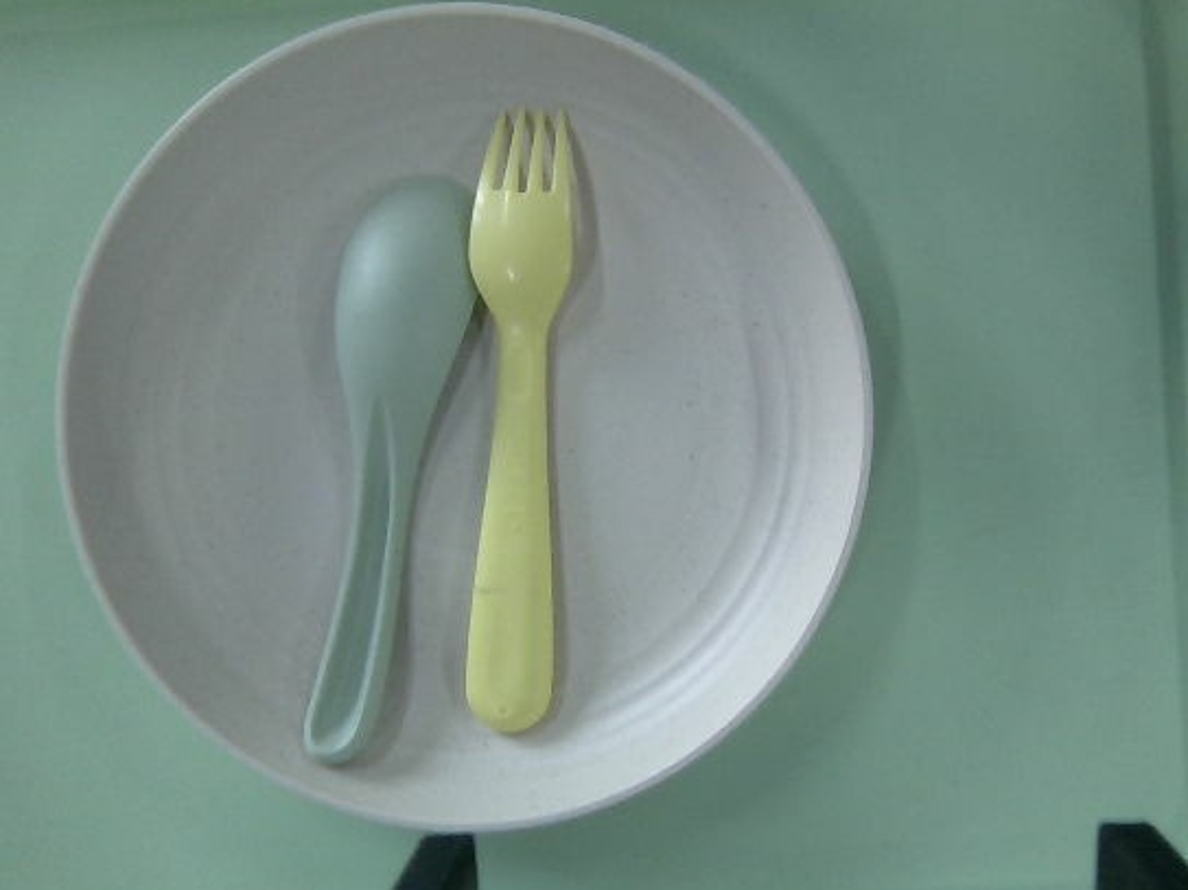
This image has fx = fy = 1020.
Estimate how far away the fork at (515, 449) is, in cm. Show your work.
Actual span ≈ 16.1 cm
Opposite edges: (508, 731), (524, 113)
Span in the image = √((524 - 508)² + (731 - 113)²) = 618 px
Distance from the camera = focal length · actual span / span in the image = 1020 · 16.1 / 618 = 26.6 cm
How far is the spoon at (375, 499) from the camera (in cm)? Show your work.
Actual span ≈ 15.3 cm
Opposite edges: (338, 762), (422, 177)
Span in the image = √((422 - 338)² + (762 - 177)²) = 591 px
Distance from the camera = focal length · actual span / span in the image = 1020 · 15.3 / 591 = 26.4 cm
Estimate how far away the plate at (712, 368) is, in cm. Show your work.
Actual span ≈ 19.6 cm
Opposite edges: (175, 126), (755, 706)
Span in the image = √((755 - 175)² + (706 - 126)²) = 820 px
Distance from the camera = focal length · actual span / span in the image = 1020 · 19.6 / 820 = 24.4 cm
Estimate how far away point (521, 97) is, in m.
0.261
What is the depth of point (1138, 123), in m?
0.268
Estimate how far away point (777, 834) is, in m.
0.274
